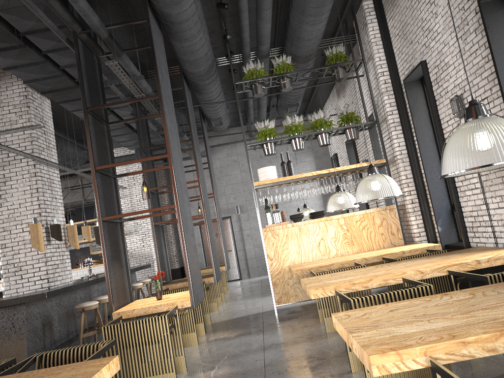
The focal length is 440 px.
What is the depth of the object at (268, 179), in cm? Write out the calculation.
Edge pixels: (259, 180), (277, 177)
Physical size ≈ 32.6 cm
Size in pixels = sqrt((277 - 259)^2 + (180 - 177)^2) = 18 px
Distance = focal length * physical size / size in pixels = 440 * 32.6 / 18 = 796.9 cm
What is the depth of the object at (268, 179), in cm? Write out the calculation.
Edge pixels: (258, 179), (277, 177)
Physical size ≈ 33.1 cm
Size in pixels = sqrt((277 - 258)^2 + (179 - 177)^2) = 19 px
Distance = focal length * physical size / size in pixels = 440 * 33.1 / 19 = 766.5 cm
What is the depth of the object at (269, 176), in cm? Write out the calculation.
Edge pixels: (258, 177), (277, 177)
Physical size ≈ 33.1 cm
Size in pixels = 277 - 258 = 19 px
Distance = focal length * physical size / size in pixels = 440 * 33.1 / 19 = 766.5 cm
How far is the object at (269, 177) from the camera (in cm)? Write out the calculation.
Edge pixels: (258, 177), (277, 175)
Physical size ≈ 33.1 cm
Size in pixels = sqrt((277 - 258)^2 + (177 - 175)^2) = 19 px
Distance = focal length * physical size / size in pixels = 440 * 33.1 / 19 = 766.5 cm
